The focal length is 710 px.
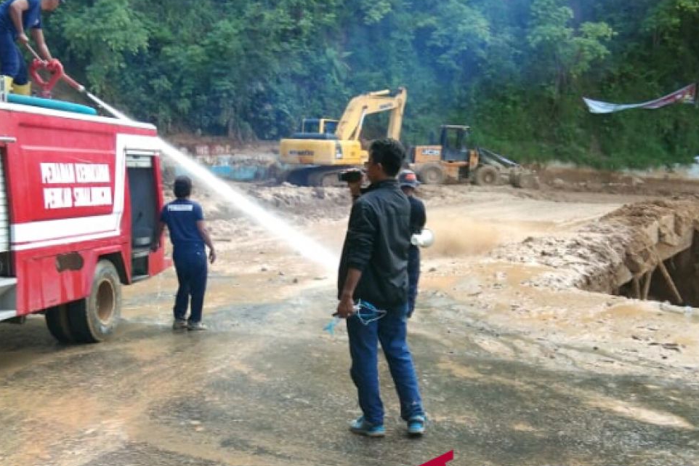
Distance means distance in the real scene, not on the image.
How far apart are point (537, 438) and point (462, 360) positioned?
1.97m

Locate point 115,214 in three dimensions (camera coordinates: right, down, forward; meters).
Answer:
(-2.31, -0.18, 7.10)

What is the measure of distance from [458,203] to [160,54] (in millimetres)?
13496

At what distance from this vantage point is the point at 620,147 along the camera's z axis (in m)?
34.9

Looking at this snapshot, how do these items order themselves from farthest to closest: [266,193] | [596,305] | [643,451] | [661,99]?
[661,99] → [266,193] → [596,305] → [643,451]

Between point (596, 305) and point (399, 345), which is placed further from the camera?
point (596, 305)

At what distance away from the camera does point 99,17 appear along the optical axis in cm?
2379

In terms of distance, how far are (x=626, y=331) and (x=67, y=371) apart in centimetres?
571

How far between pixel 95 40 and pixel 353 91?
12.9m

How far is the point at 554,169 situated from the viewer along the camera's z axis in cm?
3408

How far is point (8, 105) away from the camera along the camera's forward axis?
554cm

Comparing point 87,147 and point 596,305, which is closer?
point 87,147

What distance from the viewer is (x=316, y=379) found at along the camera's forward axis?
230 inches

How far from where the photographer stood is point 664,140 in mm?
35244

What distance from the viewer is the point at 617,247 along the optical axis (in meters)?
13.6

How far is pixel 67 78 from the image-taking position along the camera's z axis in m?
7.76

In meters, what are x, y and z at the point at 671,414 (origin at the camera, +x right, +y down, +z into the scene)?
(2.35, 1.32, 5.16)

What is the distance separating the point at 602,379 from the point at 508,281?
4240 mm

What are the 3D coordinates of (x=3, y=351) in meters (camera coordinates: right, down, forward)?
(-3.17, 1.09, 6.62)

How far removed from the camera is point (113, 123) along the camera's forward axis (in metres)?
7.04

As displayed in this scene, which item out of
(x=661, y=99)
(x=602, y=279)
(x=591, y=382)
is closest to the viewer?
(x=591, y=382)

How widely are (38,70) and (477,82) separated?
3060 centimetres

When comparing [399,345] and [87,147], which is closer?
[399,345]
